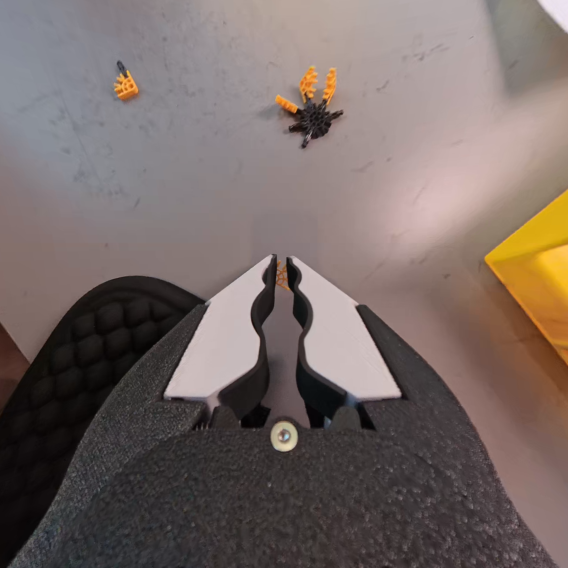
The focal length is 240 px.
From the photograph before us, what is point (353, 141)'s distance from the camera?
0.576ft

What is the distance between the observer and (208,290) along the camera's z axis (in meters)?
0.166

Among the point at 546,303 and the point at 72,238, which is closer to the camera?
the point at 546,303

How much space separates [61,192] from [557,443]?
391 millimetres

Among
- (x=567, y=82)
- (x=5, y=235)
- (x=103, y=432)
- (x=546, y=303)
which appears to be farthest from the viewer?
(x=567, y=82)

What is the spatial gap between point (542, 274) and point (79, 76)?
31.9 cm

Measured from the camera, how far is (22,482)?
0.136 m

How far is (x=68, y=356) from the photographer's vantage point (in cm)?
14.0

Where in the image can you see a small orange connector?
(282, 275)

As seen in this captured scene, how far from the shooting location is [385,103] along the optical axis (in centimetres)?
17.8

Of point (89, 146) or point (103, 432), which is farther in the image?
point (89, 146)

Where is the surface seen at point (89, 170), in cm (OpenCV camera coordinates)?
(-13.6, -7.9, 16.7)

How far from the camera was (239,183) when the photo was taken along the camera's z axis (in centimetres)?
17.1

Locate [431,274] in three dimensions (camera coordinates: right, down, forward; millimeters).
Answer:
(107, -7, 173)

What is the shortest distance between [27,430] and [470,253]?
30.7 centimetres

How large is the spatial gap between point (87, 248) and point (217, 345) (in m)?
0.149

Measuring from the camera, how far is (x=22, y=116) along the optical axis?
0.166 m

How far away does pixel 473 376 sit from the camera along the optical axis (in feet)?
0.558
